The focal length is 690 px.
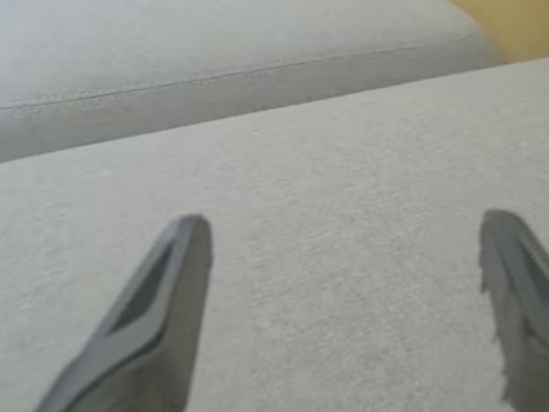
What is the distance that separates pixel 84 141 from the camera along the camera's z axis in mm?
559

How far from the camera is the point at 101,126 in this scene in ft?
1.83

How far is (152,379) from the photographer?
81mm

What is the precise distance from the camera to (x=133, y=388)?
0.08 metres

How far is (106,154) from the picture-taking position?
382 mm

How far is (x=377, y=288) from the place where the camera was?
10.69 inches

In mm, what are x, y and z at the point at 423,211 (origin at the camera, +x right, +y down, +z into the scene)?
(69, 3, 311)

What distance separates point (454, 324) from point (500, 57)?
1.679ft

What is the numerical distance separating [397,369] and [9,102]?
417 mm

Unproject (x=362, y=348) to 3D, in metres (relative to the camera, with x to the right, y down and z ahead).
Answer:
(0.031, 0.050, 0.247)

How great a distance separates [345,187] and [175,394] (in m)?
0.25

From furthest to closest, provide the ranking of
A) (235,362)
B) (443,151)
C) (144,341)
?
(443,151)
(235,362)
(144,341)

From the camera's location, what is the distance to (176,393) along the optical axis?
0.287 feet

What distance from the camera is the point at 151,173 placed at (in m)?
0.36

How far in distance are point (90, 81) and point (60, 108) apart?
3.1 cm

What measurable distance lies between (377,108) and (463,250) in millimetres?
142

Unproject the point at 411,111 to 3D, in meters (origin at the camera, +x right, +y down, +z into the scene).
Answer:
(0.082, -0.057, 0.401)

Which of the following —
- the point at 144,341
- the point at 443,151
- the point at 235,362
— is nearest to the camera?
the point at 144,341

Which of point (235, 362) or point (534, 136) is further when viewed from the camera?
point (534, 136)

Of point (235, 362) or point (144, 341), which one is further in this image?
point (235, 362)

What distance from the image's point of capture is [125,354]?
0.262 feet

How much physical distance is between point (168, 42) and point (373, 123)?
0.876ft
